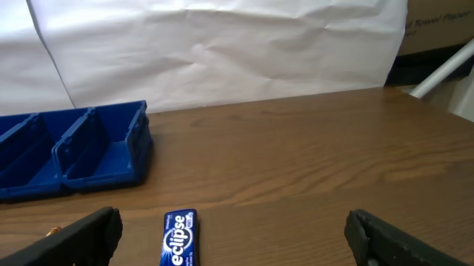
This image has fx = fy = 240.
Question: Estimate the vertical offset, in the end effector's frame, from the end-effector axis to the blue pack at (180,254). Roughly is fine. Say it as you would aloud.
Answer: down by fifteen centimetres

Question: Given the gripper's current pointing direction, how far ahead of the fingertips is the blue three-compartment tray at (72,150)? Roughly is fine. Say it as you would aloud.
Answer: twenty-three centimetres

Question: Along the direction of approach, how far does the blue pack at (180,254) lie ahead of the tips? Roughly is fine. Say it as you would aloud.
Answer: eight centimetres

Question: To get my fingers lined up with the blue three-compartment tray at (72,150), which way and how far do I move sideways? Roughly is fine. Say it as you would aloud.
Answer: left by twenty-five centimetres

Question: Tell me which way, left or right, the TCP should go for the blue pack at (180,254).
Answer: left

